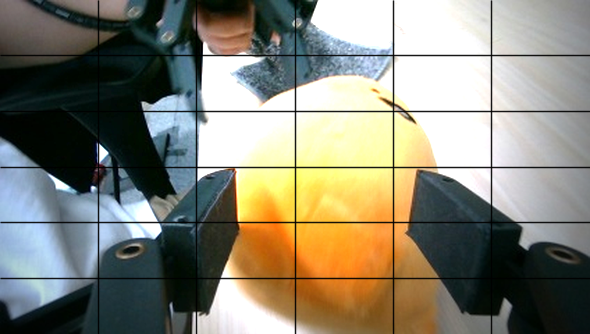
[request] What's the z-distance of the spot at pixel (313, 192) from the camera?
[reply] Roughly 0.128 m
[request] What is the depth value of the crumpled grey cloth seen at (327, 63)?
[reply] Roughly 0.354 m
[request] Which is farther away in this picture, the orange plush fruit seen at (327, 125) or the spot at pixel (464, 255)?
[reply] The orange plush fruit seen at (327, 125)
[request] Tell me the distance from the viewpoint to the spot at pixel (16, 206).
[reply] Roughly 0.251 m
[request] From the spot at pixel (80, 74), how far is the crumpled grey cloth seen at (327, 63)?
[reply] Roughly 0.311 m
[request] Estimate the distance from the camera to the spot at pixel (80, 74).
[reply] Roughly 0.380 m
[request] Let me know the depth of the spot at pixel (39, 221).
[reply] Roughly 0.256 m
